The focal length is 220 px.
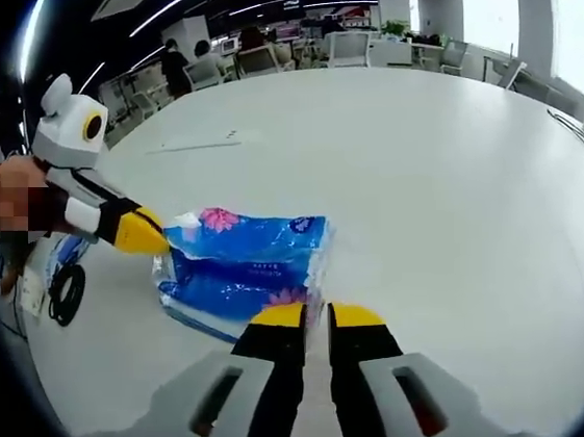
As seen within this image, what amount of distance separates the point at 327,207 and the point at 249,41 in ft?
7.570

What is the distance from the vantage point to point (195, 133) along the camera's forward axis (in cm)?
41.8

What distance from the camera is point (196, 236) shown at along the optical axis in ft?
0.581

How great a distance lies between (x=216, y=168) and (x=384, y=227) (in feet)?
0.766

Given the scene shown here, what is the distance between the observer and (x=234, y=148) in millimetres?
321

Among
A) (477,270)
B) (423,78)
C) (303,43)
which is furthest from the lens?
(303,43)

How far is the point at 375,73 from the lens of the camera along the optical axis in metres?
0.545

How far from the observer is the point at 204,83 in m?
2.421

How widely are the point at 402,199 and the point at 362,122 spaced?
177mm

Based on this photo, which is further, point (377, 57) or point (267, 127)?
point (377, 57)

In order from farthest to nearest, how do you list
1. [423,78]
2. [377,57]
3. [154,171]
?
[377,57] → [423,78] → [154,171]

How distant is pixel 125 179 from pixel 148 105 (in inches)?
122.44

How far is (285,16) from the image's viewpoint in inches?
81.68

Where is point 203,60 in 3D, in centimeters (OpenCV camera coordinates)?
(-120.6, -198.8, 213.0)

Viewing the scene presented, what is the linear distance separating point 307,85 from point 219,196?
0.437 metres

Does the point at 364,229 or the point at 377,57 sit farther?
the point at 377,57

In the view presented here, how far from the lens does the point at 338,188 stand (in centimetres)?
21.3

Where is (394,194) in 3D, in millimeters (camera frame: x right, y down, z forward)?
(97, -23, 194)

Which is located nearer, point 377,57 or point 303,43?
point 377,57

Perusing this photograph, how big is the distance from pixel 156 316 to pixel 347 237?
0.181m

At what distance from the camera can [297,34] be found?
2.323 metres

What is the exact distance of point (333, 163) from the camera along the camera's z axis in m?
0.243

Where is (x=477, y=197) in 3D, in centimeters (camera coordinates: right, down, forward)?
(18.9, -1.9, 16.6)
